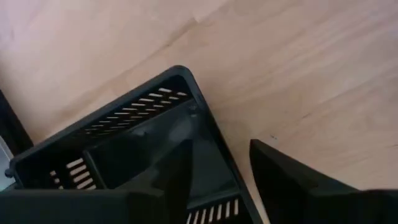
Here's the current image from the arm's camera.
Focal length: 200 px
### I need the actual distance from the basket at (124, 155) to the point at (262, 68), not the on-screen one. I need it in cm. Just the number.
14.0

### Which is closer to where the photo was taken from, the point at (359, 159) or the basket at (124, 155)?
point at (359, 159)

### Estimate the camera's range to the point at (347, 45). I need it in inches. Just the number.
5.2

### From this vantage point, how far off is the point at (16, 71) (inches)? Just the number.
7.7

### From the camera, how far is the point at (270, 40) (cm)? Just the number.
14.2

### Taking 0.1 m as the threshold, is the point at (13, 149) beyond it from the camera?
Yes

